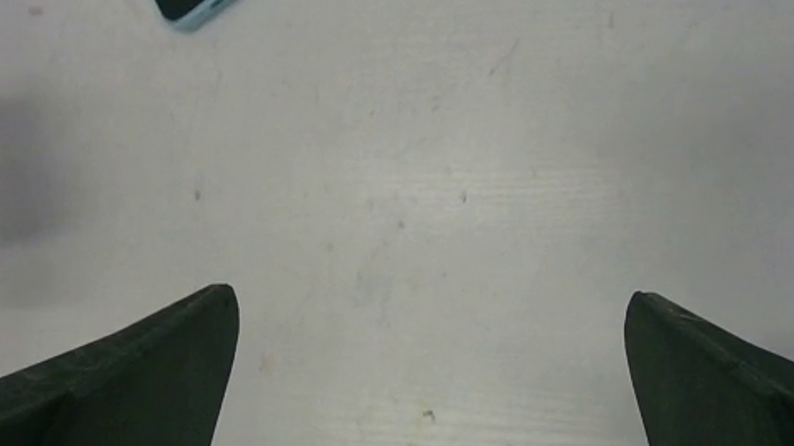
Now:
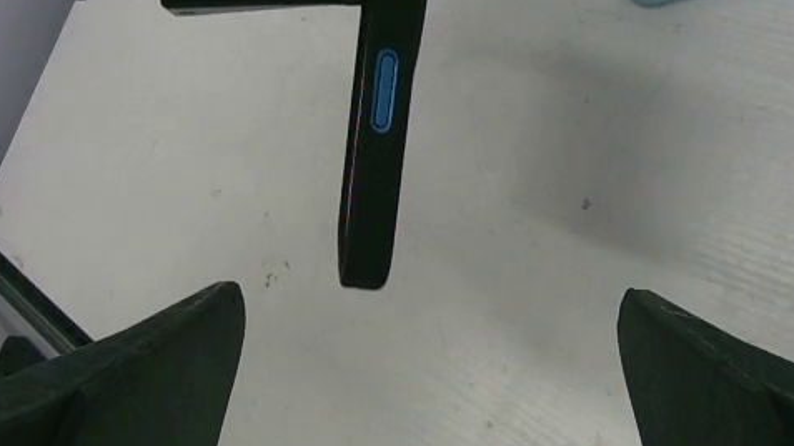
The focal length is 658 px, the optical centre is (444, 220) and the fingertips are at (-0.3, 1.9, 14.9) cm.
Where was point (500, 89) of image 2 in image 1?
[108, 130]
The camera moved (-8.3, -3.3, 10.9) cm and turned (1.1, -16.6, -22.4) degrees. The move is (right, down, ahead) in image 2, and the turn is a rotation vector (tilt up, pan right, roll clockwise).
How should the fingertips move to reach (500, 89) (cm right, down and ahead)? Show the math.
Same point in image 1: (108, 130)
Lens distortion: small
Without the rotation = (108, 130) rotated by (-1.1, 16.6, 22.4) degrees = (369, 74)
Disparity in x = 369 - 500 = -131 px
Pixels from centre = 369 - 444 = -75 px
Depth = (focal length * move right - pixels from centre * move ahead) / disparity = (658 * (-8.3) - (-75) * 10.9) / (-131) = (-5461.4 - (-817.5)) / (-131) = -4643.9 / (-131) = 35.4 cm
Right of the camera = (x - centre x) * depth / focal length = (500 - 444) * 35.4 / 658 = 3.0 cm
Down from the camera = (y - centre y) * depth / focal length = (89 - 220) * 35.4 / 658 = -7.0 cm
Offset = (right, down, depth) - fingertips = (3.0, -7.0, 35.4) - (-0.3, 1.9, 14.9) = (3.3, -8.9, 20.5) cm
Between the fingers? no
